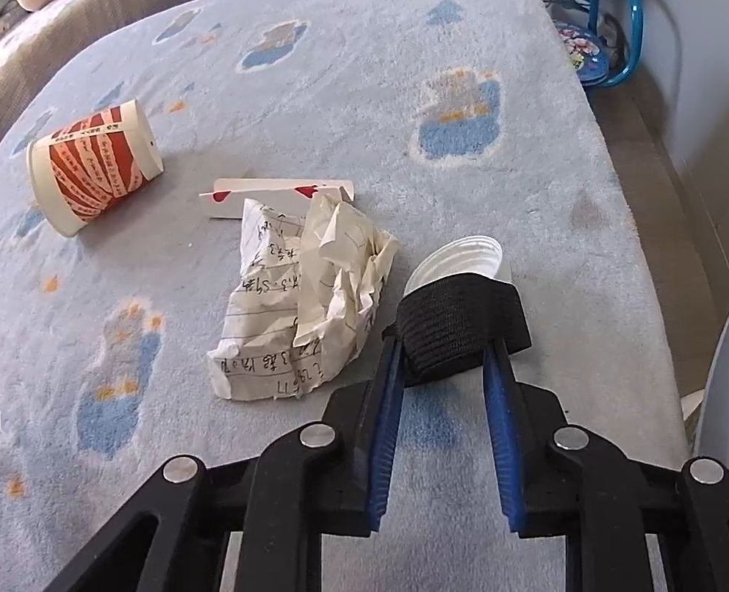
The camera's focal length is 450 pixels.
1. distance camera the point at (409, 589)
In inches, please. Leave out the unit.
5
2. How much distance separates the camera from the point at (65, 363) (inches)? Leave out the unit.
8
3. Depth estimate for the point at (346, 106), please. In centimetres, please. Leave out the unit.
26
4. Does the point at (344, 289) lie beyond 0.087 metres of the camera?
yep
